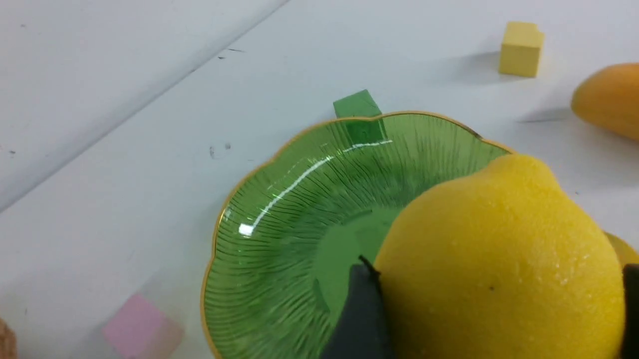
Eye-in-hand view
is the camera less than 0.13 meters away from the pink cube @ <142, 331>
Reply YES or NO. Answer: NO.
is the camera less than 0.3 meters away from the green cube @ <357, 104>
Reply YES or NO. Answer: NO.
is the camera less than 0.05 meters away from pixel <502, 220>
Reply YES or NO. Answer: NO.
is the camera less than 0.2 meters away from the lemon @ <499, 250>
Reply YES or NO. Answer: YES.
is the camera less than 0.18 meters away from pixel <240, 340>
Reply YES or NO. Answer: NO.
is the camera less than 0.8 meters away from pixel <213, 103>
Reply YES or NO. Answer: YES.
